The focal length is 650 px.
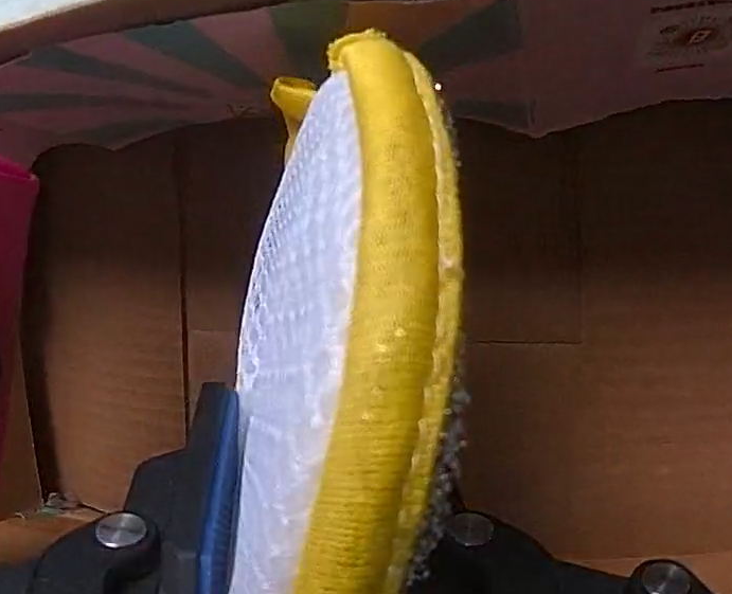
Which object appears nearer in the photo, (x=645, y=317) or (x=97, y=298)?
(x=645, y=317)

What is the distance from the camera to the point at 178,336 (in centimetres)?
22.5

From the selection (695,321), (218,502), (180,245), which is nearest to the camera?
(218,502)

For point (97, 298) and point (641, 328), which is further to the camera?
point (97, 298)

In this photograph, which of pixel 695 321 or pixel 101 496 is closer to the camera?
pixel 695 321

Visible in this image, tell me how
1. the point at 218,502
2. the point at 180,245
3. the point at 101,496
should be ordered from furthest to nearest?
the point at 101,496 → the point at 180,245 → the point at 218,502

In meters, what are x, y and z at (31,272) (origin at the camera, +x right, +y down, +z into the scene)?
(-0.137, -0.008, 0.244)

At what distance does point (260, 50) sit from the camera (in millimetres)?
139

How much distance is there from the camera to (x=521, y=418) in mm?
190

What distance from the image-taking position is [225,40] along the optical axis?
133 mm

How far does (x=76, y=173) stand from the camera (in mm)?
232

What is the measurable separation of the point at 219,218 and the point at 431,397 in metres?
0.168

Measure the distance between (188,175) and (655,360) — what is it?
0.163 m

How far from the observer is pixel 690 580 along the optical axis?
72 millimetres

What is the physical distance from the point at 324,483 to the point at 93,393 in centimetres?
20.8

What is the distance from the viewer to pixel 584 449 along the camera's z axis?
0.185 m

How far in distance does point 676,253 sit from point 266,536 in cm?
14.9

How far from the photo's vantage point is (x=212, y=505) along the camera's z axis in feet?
0.291

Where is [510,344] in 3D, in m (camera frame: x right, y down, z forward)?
(0.043, 0.014, 0.189)

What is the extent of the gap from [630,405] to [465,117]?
9.6 centimetres

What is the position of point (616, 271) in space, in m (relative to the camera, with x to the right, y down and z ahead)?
(0.072, -0.006, 0.177)

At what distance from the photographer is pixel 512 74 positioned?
137 millimetres

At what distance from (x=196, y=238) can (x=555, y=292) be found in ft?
0.392
